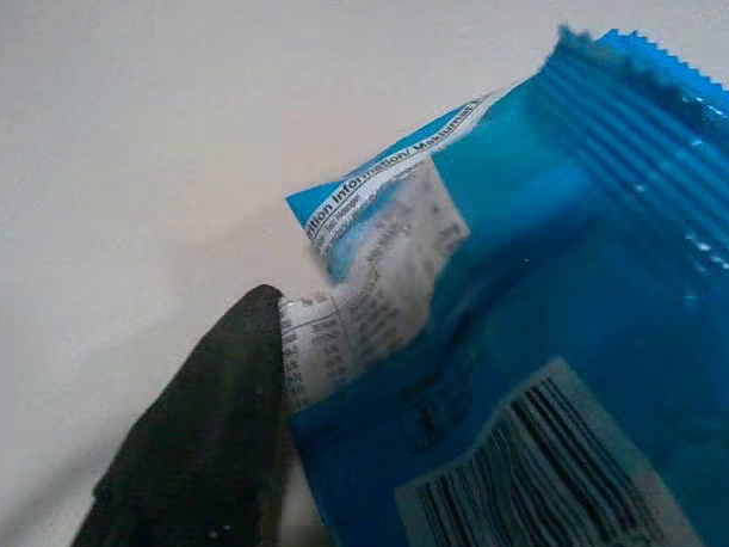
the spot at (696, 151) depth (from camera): 0.06 metres
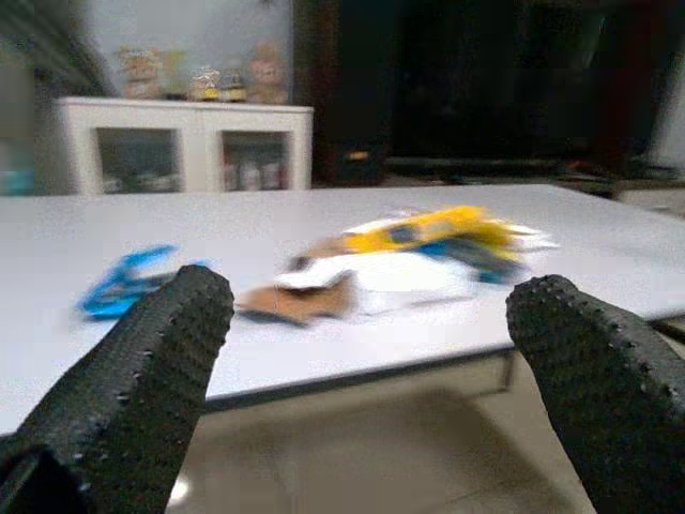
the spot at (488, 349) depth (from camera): 0.40 metres
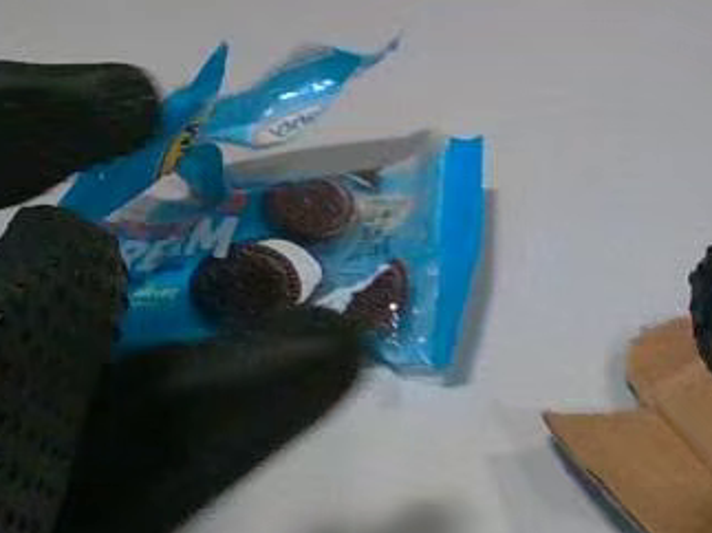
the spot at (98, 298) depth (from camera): 0.09 metres
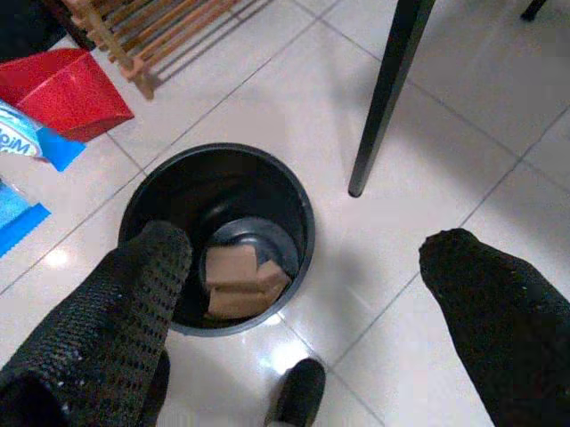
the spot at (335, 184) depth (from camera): 0.72 metres
